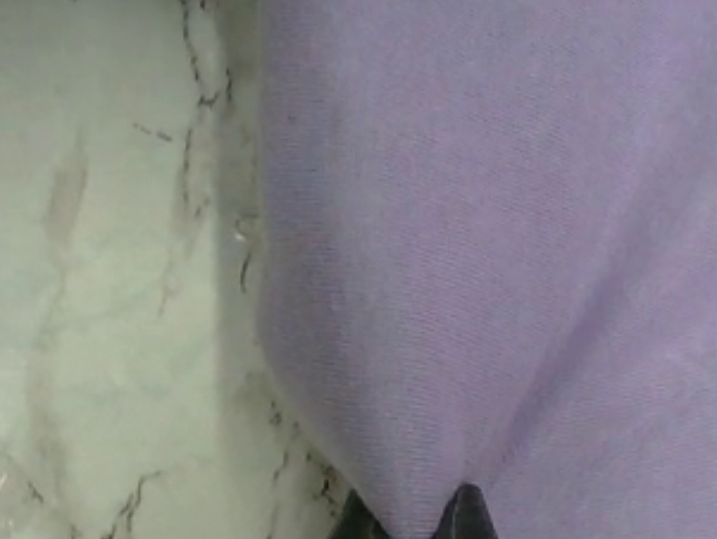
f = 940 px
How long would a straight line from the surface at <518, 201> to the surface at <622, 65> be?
3.5 centimeters
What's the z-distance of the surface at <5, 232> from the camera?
17.6 centimeters
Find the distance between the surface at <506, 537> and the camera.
17.2 centimeters
